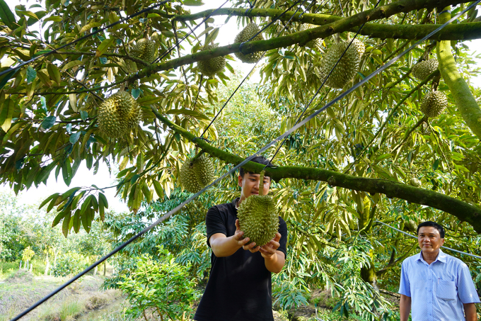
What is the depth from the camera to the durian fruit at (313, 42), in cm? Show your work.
Edge pixels: (311, 23), (311, 48)
Physical size parallel to the image plane ≈ 13.0 cm
Size in the image = 48 - 23 = 25 px
Focal length ≈ 300 px
Depth = focal length × physical size / size in the image = 300 × 13.0 / 25 = 156.0 cm
